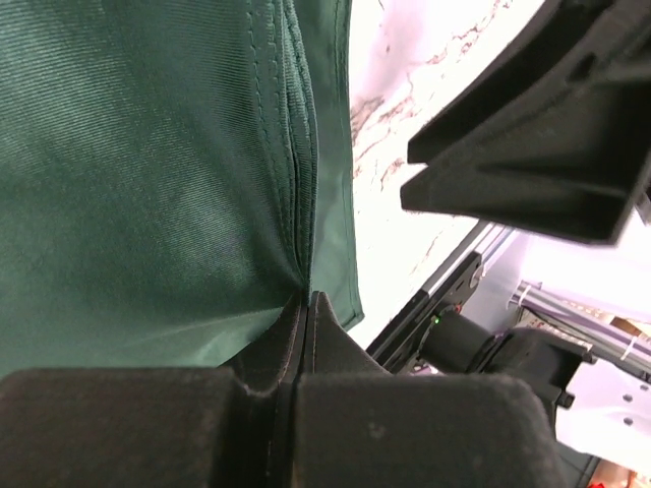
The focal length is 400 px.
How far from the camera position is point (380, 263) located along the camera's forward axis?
29.8 centimetres

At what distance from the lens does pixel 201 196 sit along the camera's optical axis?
6.12 inches

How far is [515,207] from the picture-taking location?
15.6cm

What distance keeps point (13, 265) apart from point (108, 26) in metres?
0.076

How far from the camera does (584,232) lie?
0.474 ft

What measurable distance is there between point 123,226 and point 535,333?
13.85 inches

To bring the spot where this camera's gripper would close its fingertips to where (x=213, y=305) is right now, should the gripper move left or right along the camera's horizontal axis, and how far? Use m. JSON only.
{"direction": "left", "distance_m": 0.047}

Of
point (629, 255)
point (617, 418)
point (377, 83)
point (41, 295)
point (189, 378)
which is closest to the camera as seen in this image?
point (189, 378)

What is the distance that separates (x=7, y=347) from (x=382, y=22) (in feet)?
0.659

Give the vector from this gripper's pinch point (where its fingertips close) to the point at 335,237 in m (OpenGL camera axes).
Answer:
(0.010, 0.025, -0.086)

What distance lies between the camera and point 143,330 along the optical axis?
6.59 inches

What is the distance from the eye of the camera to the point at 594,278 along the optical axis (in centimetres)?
59.4

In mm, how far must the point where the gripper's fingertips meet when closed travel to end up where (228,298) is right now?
58

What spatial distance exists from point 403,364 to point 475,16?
1.021 ft

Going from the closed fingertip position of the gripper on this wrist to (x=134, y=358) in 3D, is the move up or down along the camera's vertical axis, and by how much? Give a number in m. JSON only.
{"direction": "down", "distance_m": 0.029}

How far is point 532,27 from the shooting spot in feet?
0.505

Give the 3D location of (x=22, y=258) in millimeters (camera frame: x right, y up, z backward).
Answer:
(-94, -3, -121)

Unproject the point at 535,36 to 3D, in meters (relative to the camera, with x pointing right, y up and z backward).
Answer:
(0.079, 0.081, -0.149)

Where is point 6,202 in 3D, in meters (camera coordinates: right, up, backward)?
(-0.091, 0.013, -0.111)

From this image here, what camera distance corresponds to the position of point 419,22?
20.7 centimetres

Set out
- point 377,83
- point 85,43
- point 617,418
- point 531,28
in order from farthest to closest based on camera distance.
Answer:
point 617,418
point 377,83
point 531,28
point 85,43

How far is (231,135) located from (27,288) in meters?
0.084

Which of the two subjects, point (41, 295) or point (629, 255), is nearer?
point (41, 295)

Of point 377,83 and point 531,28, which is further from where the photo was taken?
point 377,83

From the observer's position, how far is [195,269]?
168mm

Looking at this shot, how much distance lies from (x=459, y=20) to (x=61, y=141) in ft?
0.721

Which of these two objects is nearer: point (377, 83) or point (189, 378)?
point (189, 378)
